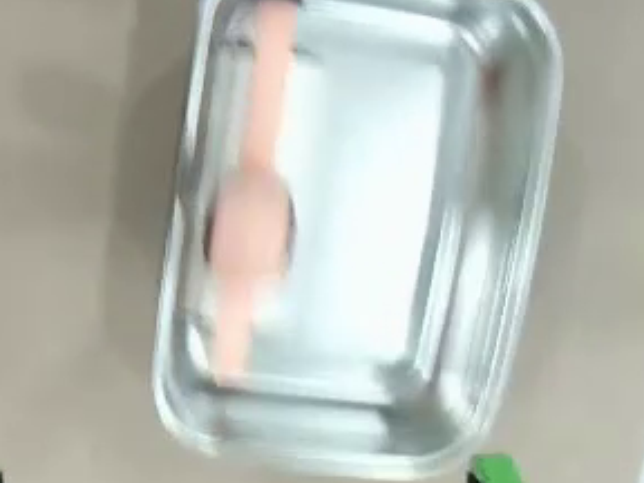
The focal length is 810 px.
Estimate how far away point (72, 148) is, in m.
0.33
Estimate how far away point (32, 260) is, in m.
0.33
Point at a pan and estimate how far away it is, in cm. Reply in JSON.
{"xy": [405, 155], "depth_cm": 32.8}
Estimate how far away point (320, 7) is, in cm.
31.1
